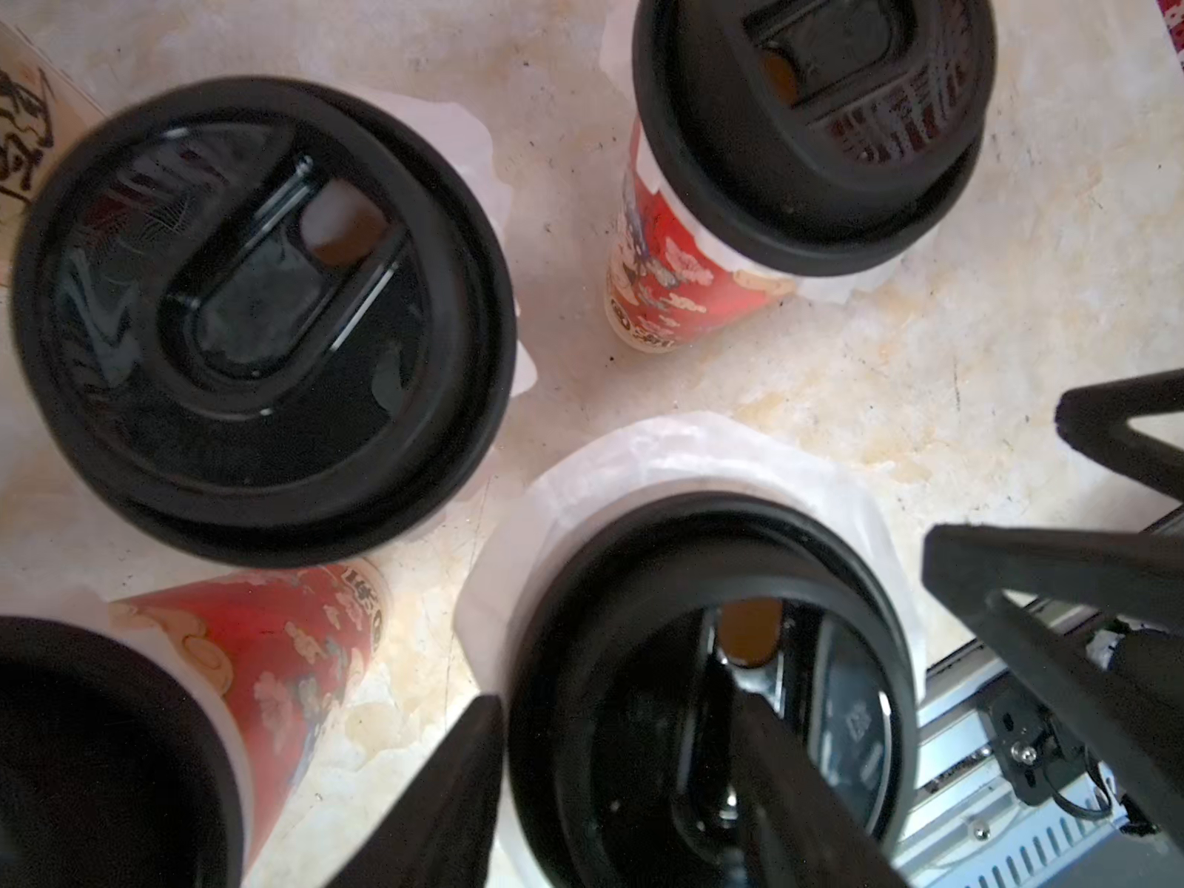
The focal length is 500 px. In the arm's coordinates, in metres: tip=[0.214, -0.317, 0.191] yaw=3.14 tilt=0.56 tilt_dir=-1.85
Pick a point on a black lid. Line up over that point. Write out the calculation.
Black lid: at (267, 362)
Spot straight below the gripper: (613, 720)
Offset right in the picture ≈ -0.061 m
Offset up in the picture ≈ 0.063 m
Picture right, in the arm's axes = (cos(yaw), sin(yaw)) = (cos(3.14), sin(3.14)) = (-1.000, 0.002)
Picture up, in the arm's axes = (-sin(yaw), cos(yaw)) = (-0.002, -1.000)
Move = offset right × picture right + offset up × picture up = -0.061 × (-1.000, 0.002) + 0.063 × (-0.002, -1.000) = (0.061, -0.063) m
Target = tip + move = (0.214, -0.317) + (0.061, -0.063) = (0.275, -0.380) m
Distance to move = √(0.061² + (-0.063)²) = 0.088 m
Already lined up (within 0.02 m)? 0.088 ≥ 0.02, so no
